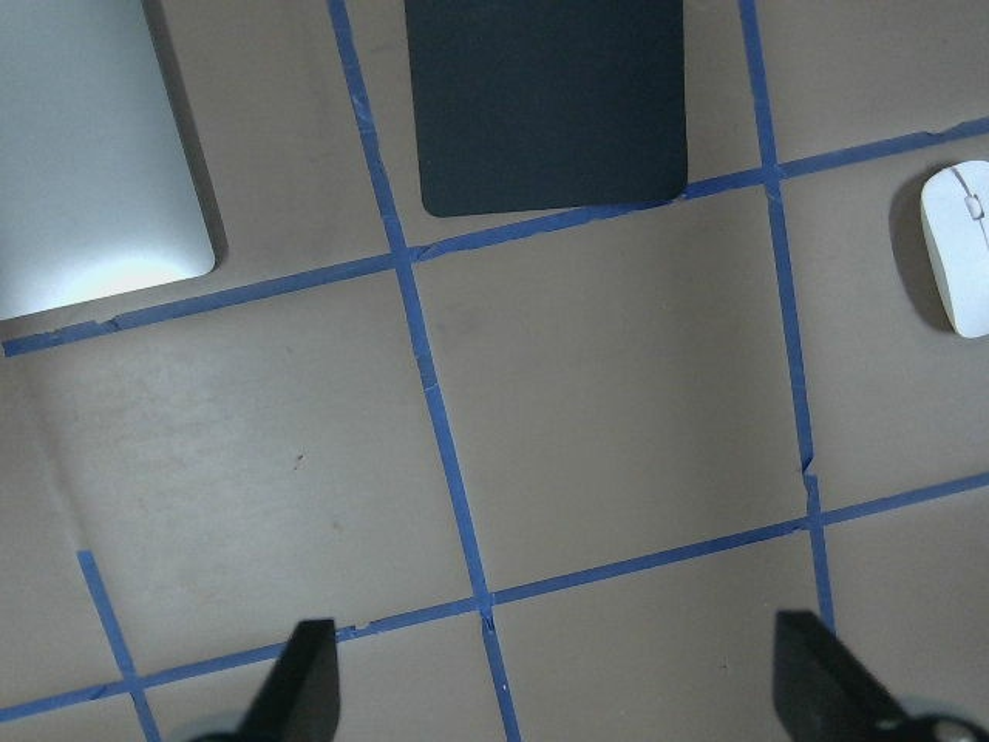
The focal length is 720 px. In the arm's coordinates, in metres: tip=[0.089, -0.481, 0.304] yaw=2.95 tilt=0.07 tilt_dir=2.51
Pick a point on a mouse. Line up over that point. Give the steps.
Mouse: pixel (955, 194)
Spot straight below the gripper: (486, 393)
Gap right in the picture ≈ 0.294 m
Gap up in the picture ≈ 0.120 m
Picture right, in the arm's axes = (cos(yaw), sin(yaw)) = (cos(2.95), sin(2.95)) = (-0.982, 0.190)
Picture up, in the arm's axes = (-sin(yaw), cos(yaw)) = (-0.190, -0.982)
Move = gap right · picture right + gap up · picture up = 0.294 · (-0.982, 0.190) + 0.120 · (-0.190, -0.982) = (-0.312, -0.062) m
New position = tip + move = (0.089, -0.481) + (-0.312, -0.062) = (-0.223, -0.543) m
Length of the move = √((-0.312)² + (-0.062)²) = 0.318 m
Lined up already (within 0.02 m)? 0.318 ≥ 0.02, so no
